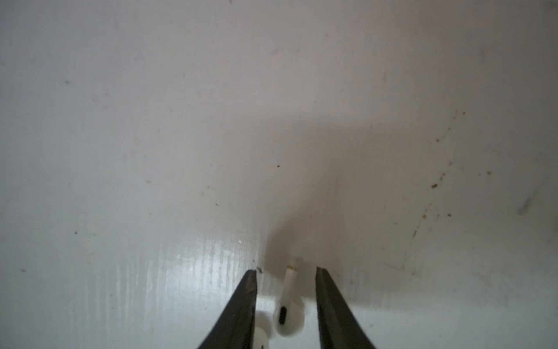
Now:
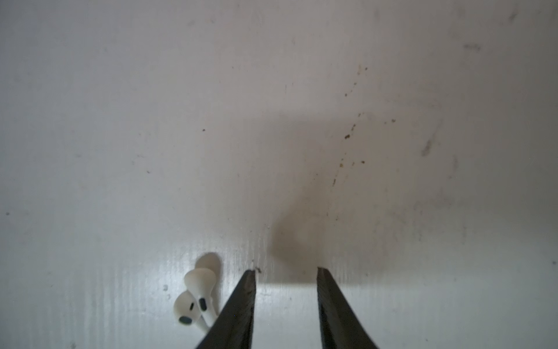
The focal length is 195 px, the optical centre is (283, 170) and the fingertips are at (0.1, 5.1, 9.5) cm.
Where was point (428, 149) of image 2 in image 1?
[526, 208]
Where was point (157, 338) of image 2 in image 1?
out of view
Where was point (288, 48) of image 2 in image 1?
[377, 85]
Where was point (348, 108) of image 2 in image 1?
[439, 156]
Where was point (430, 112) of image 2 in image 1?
[532, 167]
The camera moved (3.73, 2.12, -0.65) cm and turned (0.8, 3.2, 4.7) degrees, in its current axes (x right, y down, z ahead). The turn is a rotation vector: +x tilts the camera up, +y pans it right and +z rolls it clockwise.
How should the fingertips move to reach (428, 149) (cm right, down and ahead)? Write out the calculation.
Match in image 1: (526, 208)
Lens distortion: small
Corrected for the turn = (526, 208) rotated by (-0.8, -3.2, -4.7) degrees = (503, 190)
Shift in x = 503 − 428 = 75 px
Pixels from centre = 503 − 283 = 220 px
Depth = (focal length × move right − pixels from centre × move ahead) ÷ shift = (195 × 3.73 − 220 × (-0.65)) ÷ 75 = (727.35 − (-143)) ÷ 75 = 870.35 ÷ 75 = 11.6 cm
Right of the camera = (x − centre x) × depth ÷ focal length = (428 − 283) × 11.6 ÷ 195 = 8.6 cm
Down from the camera = (y − centre y) × depth ÷ focal length = (149 − 170) × 11.6 ÷ 195 = -1.2 cm
From the fingertips = (right, down, depth) − fingertips = (8.6, -1.2, 11.6) − (0.1, 5.1, 9.5) = (8.5, -6.3, 2.1) cm
Between the fingers? no
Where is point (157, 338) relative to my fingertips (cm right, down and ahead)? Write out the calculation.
Match in image 1: out of view, so can't triangulate
Depth by eye ≈ 11.5 cm
Right of the camera ≈ -7.5 cm
Down from the camera ≈ 9.2 cm
From the fingertips = (right, down, depth) − fingertips = (-7.5, 9.2, 11.5) − (0.1, 5.1, 9.5) = (-7.6, 4.1, 2.0) cm
Between the fingers? no
